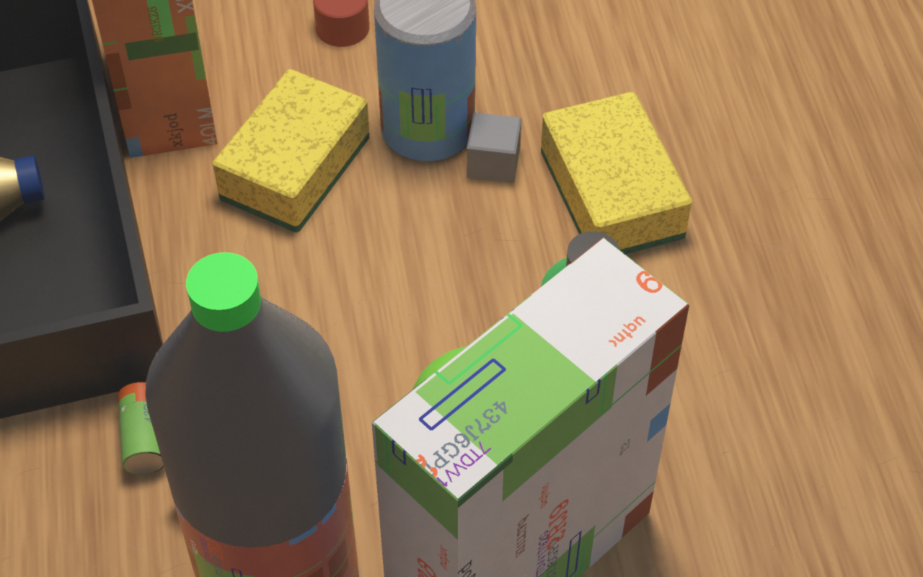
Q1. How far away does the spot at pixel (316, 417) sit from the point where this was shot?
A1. About 29.3 in.

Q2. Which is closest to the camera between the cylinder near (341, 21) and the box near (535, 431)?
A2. The box.

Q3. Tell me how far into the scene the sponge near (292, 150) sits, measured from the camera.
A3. About 43.2 in.

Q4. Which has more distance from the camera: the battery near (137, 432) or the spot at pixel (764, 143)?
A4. The spot at pixel (764, 143).

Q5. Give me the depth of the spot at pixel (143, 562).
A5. About 37.9 in.

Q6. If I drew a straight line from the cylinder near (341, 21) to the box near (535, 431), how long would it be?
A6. About 20.0 in.

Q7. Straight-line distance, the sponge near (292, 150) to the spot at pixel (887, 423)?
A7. About 16.6 in.

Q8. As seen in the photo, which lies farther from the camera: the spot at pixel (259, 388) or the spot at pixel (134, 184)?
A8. The spot at pixel (134, 184).

